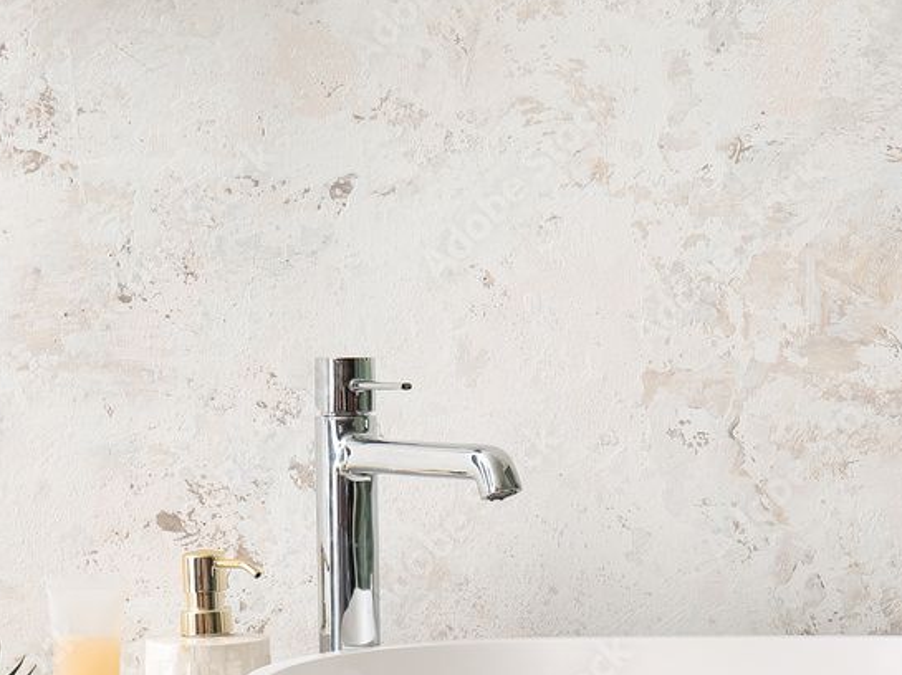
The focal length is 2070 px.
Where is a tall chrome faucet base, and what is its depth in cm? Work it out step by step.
Location: (356, 492)
Opposite edges: (346, 647), (373, 359)
Apparent span = √((373 - 346)² + (647 - 359)²) = 289 px
Physical span ≈ 20.6 cm
Depth = focal length · physical span / apparent span = 2070 · 20.6 / 289 = 147.6 cm
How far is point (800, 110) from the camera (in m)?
1.542
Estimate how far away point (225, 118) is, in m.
1.557
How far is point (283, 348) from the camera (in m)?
1.566
